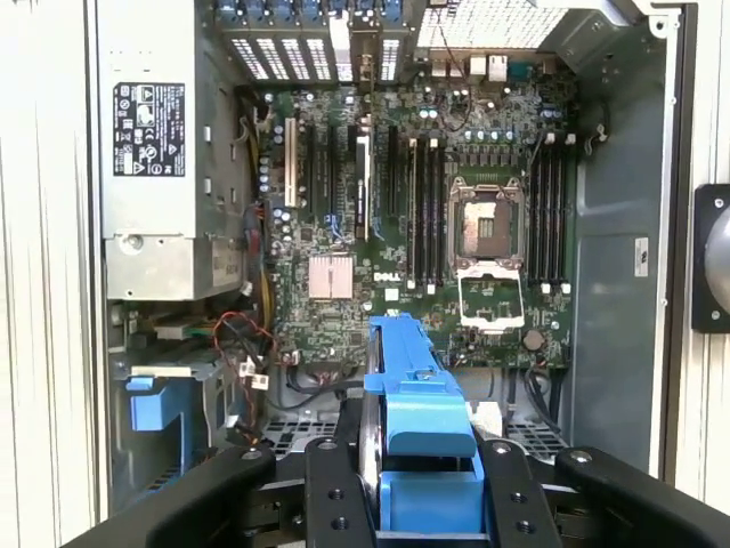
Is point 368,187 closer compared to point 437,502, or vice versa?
point 437,502

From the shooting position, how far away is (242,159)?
0.42 meters

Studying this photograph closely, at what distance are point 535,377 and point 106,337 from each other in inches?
15.98

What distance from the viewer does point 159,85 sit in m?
0.30

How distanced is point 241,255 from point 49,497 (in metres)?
0.36

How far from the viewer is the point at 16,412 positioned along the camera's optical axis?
1.606ft

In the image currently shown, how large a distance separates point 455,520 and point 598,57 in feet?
1.32

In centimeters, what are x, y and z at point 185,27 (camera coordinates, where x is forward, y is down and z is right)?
(30.3, -17.0, -12.5)

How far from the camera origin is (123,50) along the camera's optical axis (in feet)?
1.00

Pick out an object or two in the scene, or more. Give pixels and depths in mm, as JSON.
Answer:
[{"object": "bracket", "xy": [424, 422], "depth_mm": 92}, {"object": "green motherboard", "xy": [399, 228], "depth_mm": 456}]

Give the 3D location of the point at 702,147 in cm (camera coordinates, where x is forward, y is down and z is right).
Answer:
(47.3, -13.8, 35.9)

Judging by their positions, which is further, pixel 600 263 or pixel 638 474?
pixel 600 263

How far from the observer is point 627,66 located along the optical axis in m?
0.36

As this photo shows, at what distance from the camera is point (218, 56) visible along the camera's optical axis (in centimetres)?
35.1

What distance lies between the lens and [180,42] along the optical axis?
0.996ft

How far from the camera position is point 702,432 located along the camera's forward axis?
1.608ft

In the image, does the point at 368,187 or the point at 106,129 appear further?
the point at 368,187

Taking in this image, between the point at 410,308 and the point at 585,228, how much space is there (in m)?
0.19
